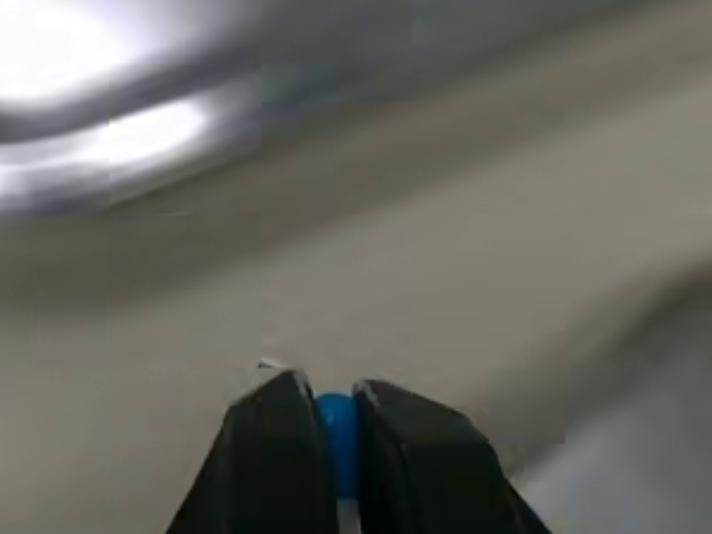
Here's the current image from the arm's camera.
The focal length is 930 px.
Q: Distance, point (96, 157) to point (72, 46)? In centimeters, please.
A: 3.8 cm
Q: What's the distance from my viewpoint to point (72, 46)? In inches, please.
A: 6.6 in
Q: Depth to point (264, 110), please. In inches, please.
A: 6.2 in
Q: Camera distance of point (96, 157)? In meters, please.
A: 0.141 m
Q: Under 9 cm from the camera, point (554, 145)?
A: nope
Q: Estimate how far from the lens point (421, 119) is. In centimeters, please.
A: 17.1 cm
